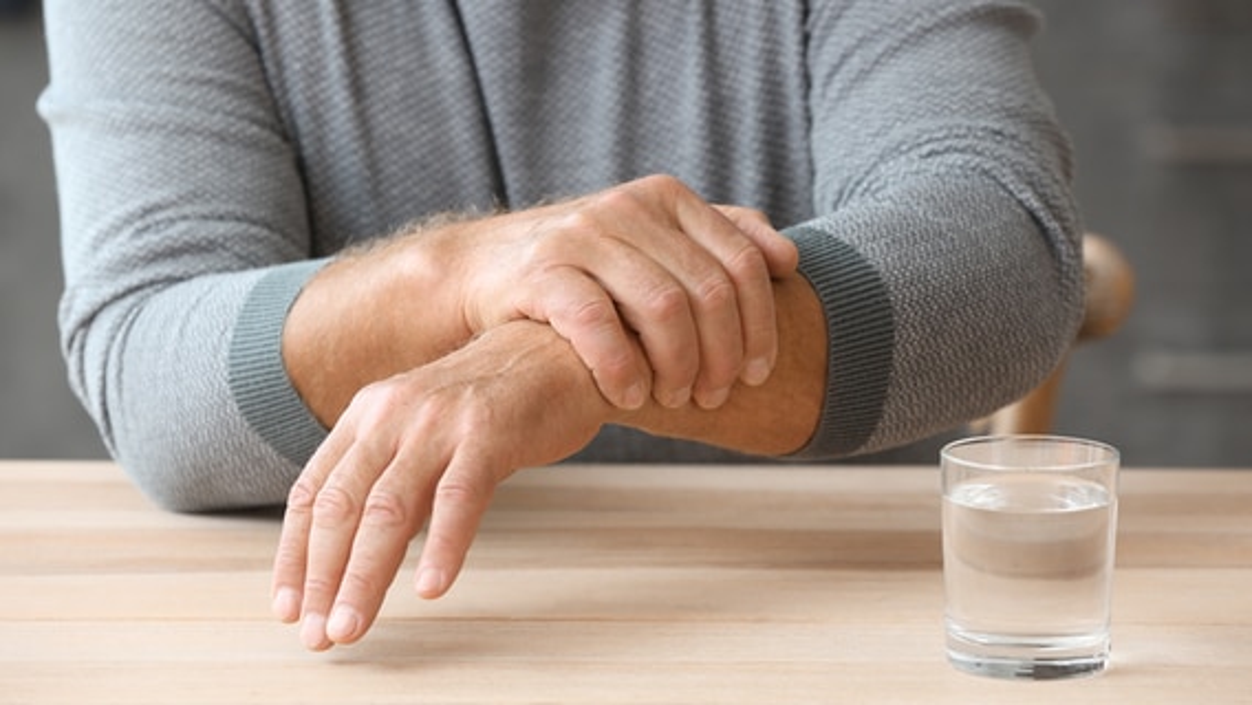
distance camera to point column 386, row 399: 115.8 centimetres
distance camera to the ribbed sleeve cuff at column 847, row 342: 131.1 centimetres
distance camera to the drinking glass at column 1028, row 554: 106.3 centimetres
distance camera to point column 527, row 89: 165.4 centimetres
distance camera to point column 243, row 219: 152.2 centimetres
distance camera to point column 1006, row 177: 144.0 centimetres
